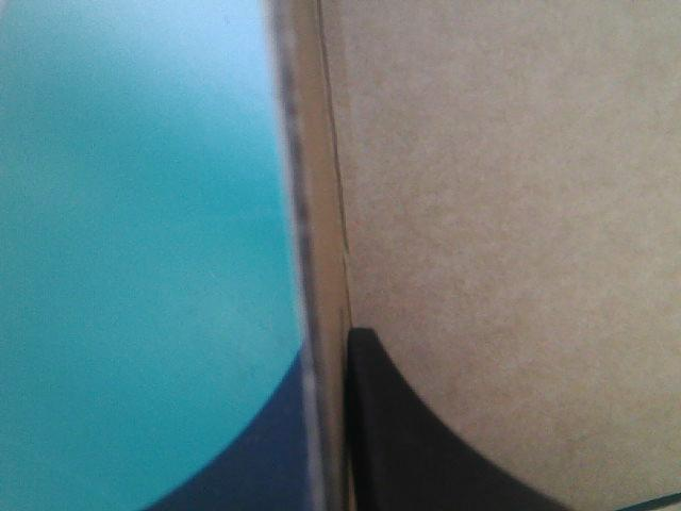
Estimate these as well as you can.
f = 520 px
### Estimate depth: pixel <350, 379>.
around 0.101 meters

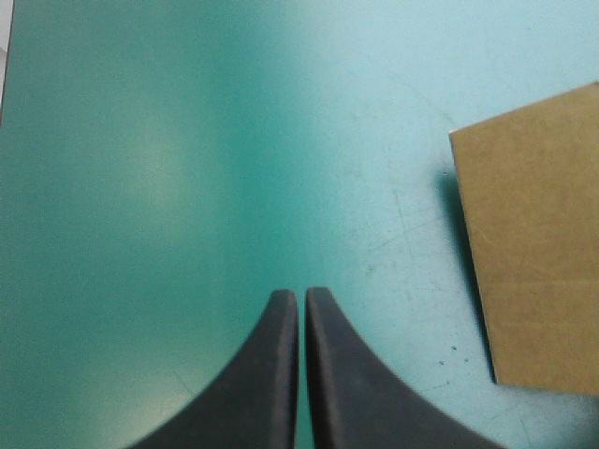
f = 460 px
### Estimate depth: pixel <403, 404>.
around 0.068 meters

